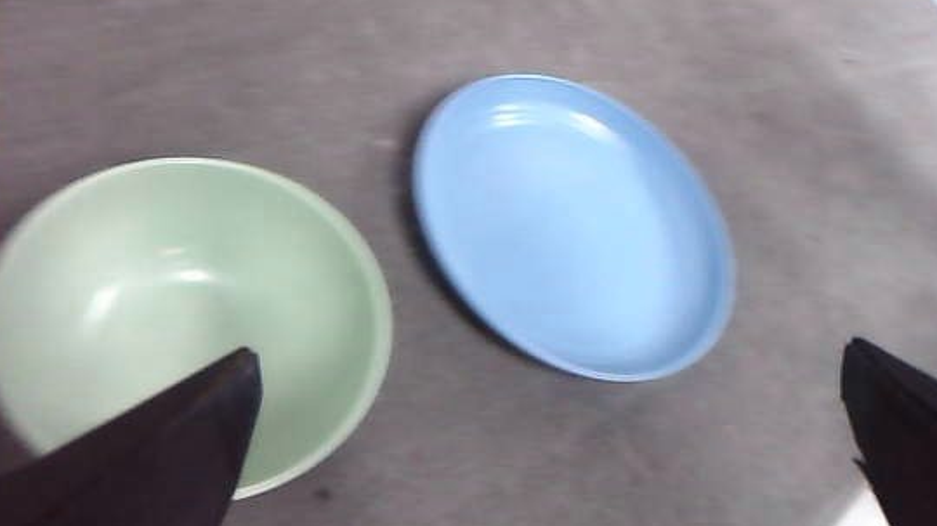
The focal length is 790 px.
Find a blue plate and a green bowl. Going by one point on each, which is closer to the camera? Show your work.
Blue plate: pixel (570, 223), depth: about 46.9 cm
Green bowl: pixel (157, 266), depth: about 34.0 cm
Compare the depths: 34.0 < 46.9
Closer: green bowl
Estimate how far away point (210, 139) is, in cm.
39.6
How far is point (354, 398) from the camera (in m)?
0.315
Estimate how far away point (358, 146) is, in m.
0.434
